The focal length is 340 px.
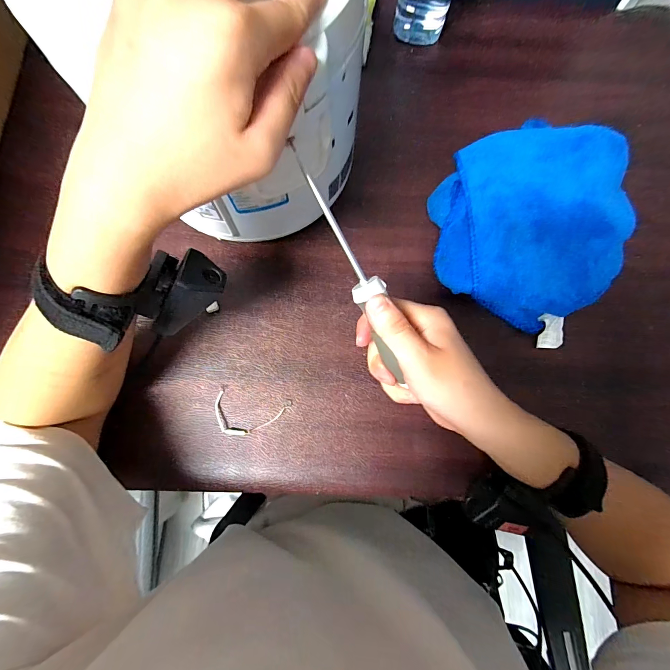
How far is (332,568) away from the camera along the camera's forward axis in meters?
0.295

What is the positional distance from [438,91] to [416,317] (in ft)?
1.111

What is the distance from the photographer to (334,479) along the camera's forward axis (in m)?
0.323

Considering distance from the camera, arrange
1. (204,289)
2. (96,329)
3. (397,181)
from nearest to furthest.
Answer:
(96,329)
(204,289)
(397,181)

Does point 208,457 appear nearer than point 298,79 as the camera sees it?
No

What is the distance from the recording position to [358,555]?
12.51 inches

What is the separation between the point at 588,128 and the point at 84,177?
0.401 metres

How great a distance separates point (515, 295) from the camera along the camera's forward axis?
328 mm

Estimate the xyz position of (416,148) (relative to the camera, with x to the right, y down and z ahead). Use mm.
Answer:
(97, -221, 399)

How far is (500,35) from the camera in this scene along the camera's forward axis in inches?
16.32

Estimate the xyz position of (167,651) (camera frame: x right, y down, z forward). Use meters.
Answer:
(-0.099, 0.187, 0.198)

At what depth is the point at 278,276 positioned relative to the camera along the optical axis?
1.174 feet

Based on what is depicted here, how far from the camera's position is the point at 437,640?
0.712 ft

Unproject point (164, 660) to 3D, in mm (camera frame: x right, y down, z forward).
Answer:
(-98, 187, 193)

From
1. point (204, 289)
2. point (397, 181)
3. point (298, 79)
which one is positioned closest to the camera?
point (298, 79)

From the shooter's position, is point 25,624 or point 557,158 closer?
point 25,624

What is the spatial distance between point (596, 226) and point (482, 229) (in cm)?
10.9

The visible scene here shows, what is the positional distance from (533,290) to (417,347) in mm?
184

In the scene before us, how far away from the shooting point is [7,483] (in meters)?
0.211

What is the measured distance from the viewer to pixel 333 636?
0.723 ft

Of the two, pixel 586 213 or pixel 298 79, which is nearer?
pixel 298 79

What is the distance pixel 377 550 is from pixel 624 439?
421 millimetres

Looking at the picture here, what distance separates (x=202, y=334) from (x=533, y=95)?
46.7cm
